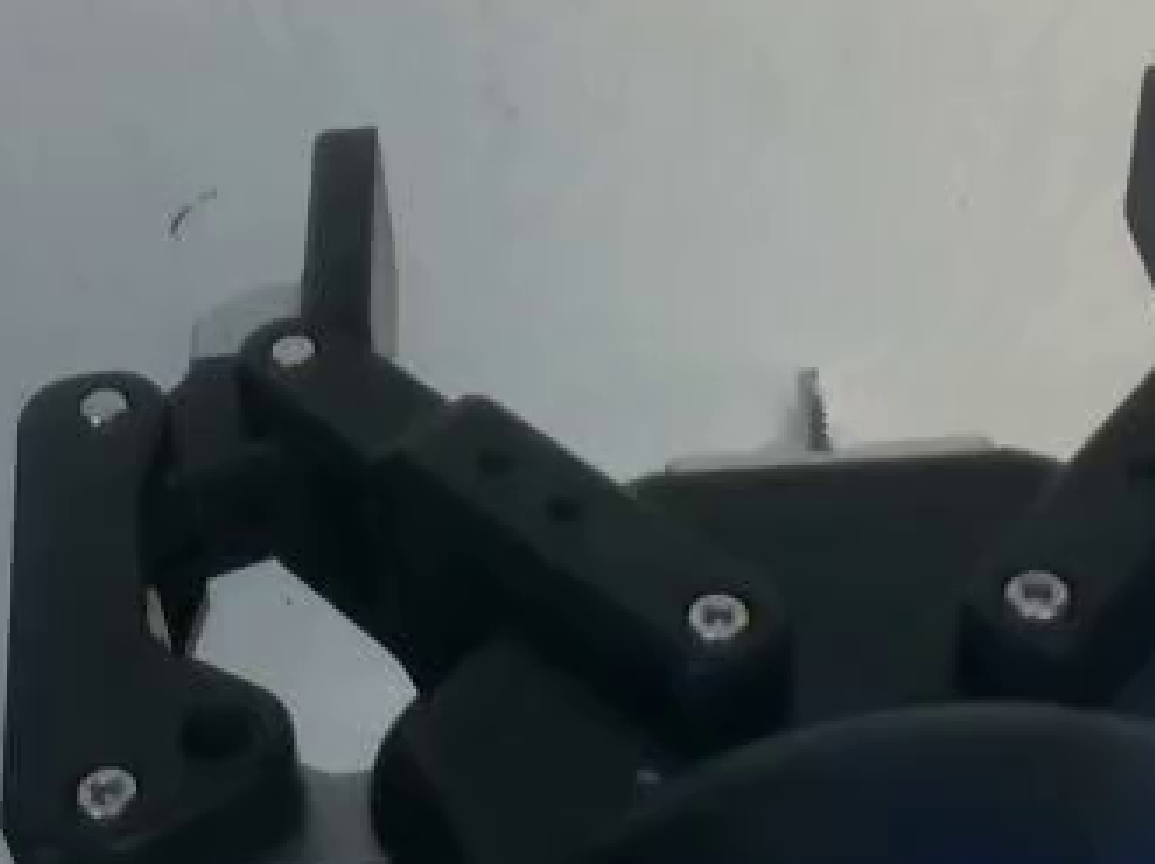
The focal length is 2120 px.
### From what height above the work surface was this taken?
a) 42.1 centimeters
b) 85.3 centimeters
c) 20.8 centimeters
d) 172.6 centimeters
a

